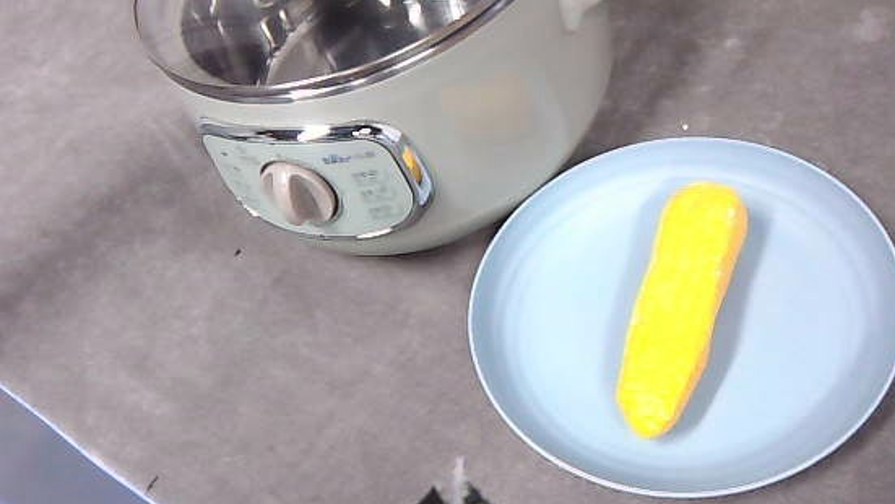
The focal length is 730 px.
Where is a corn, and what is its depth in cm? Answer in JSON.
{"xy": [678, 306], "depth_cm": 33.5}
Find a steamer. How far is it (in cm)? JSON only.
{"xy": [475, 119], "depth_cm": 34.9}
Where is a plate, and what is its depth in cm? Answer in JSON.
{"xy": [832, 299], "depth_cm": 35.1}
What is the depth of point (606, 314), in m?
0.381
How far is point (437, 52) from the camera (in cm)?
31.9
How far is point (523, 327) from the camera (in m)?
0.389
